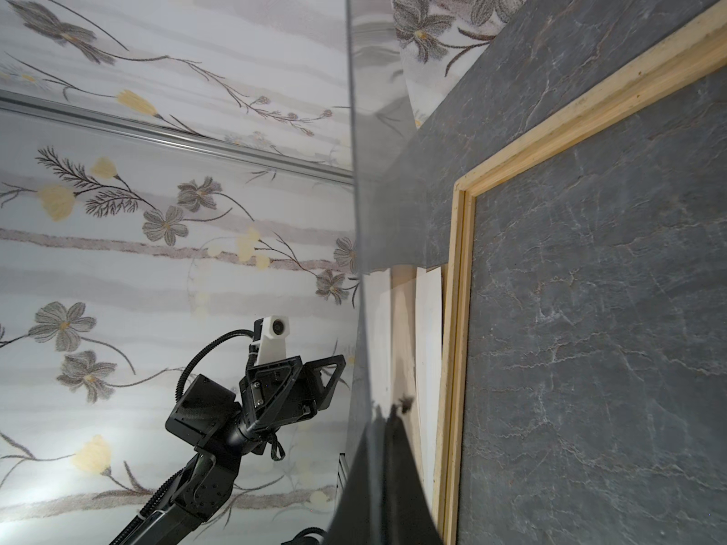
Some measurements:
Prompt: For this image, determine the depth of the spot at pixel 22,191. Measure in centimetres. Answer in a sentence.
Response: From where the picture was taken, the spot at pixel 22,191 is about 73.3 cm away.

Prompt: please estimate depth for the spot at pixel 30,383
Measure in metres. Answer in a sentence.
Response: Measured from the camera, the spot at pixel 30,383 is 0.725 m away.

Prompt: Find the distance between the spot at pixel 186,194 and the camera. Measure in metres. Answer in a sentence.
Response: The camera is separated from the spot at pixel 186,194 by 0.814 m.

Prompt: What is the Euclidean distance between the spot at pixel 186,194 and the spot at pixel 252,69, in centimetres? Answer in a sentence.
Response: The direct distance between the spot at pixel 186,194 and the spot at pixel 252,69 works out to 39.9 cm.

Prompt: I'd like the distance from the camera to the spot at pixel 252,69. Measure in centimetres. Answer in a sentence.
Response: From where the picture was taken, the spot at pixel 252,69 is about 54.7 cm away.

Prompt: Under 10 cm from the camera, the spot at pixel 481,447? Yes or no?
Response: no

